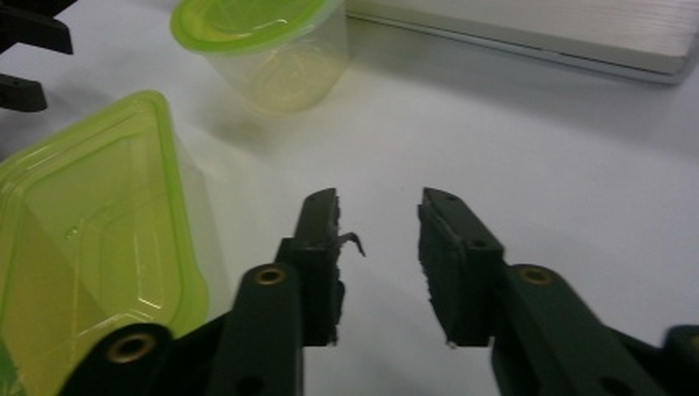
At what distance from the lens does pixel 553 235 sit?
151 millimetres

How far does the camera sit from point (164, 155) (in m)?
0.17

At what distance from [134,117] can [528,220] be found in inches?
8.04

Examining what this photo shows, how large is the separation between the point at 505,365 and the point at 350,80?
0.656 ft

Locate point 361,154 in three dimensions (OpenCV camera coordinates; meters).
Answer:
(0.007, -0.024, 0.200)

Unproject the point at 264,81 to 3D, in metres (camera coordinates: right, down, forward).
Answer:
(-0.054, -0.075, 0.231)

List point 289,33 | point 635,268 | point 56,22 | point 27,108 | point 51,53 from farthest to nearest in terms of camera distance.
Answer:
point 51,53, point 56,22, point 27,108, point 289,33, point 635,268

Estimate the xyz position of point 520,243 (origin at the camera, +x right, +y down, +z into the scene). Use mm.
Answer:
(73, 20, 152)

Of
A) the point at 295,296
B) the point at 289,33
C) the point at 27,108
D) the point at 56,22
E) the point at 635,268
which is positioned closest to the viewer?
the point at 295,296

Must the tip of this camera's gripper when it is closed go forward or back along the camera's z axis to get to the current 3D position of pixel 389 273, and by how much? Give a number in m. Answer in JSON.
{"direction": "forward", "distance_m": 0.048}

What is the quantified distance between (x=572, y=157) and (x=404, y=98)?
0.10 metres

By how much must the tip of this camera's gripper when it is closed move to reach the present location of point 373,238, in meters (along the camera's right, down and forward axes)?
(0.003, 0.013, 0.059)

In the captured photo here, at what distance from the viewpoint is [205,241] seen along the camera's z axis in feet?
0.64

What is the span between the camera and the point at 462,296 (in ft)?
0.24

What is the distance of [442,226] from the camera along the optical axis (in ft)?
0.28

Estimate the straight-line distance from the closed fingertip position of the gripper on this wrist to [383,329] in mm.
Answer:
60

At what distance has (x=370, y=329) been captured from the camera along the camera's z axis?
15.0 cm

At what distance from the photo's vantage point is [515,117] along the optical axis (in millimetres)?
186

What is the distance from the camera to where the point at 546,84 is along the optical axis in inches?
7.58

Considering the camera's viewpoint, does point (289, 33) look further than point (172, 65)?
No

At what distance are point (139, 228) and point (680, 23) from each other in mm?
302

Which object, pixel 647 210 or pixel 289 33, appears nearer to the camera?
pixel 647 210

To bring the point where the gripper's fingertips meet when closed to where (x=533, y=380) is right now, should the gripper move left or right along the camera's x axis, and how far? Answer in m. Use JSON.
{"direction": "right", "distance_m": 0.022}

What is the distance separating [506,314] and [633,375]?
0.02m

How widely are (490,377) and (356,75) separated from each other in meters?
0.19

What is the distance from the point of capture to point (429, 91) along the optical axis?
8.32 inches

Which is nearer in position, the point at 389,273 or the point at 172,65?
the point at 389,273
